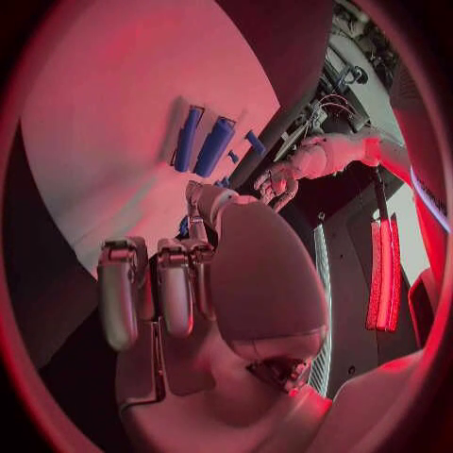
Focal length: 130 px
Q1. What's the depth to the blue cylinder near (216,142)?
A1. 0.128 m.

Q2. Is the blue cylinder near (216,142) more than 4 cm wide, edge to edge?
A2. No.

